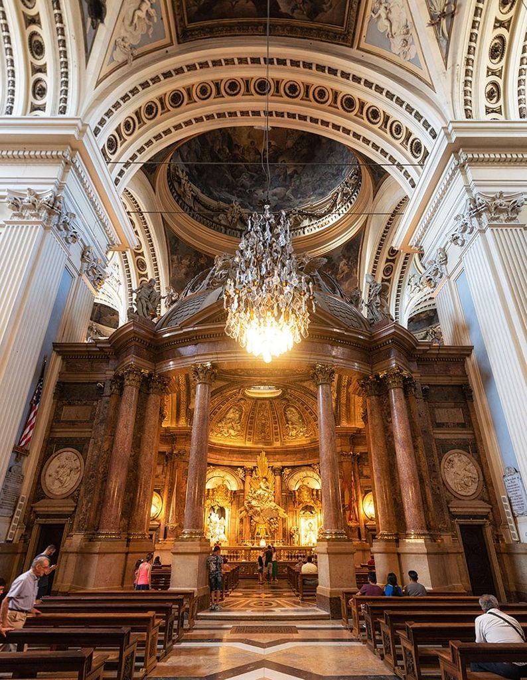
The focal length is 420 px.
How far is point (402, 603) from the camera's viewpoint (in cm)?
590

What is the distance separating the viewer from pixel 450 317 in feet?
42.8

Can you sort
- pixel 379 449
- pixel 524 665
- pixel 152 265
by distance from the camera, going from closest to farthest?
pixel 524 665 < pixel 379 449 < pixel 152 265

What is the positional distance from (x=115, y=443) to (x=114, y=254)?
1200 cm

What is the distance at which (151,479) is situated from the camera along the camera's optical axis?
11.2 metres

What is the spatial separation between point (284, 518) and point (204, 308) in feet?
36.6

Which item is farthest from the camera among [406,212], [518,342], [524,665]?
[406,212]

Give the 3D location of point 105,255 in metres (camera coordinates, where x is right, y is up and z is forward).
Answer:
(-5.36, 2.86, 14.33)

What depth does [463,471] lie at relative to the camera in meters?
11.1

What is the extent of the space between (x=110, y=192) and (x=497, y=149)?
11.3 meters

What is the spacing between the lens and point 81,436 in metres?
11.4

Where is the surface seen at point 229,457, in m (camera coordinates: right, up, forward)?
(-1.54, -5.29, 19.00)

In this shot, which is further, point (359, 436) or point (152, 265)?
point (152, 265)

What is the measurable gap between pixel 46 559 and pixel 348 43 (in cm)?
1590

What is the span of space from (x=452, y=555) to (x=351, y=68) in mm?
14500

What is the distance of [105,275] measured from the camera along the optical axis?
46.6 ft

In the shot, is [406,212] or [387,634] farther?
[406,212]

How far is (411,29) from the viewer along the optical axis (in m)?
12.2

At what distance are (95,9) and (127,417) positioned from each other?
37.1 feet

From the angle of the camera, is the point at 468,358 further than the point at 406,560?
Yes

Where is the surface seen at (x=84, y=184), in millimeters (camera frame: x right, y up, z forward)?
(-5208, 4532, 12258)

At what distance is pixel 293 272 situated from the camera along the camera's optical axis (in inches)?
364

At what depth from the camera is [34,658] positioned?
3078 mm
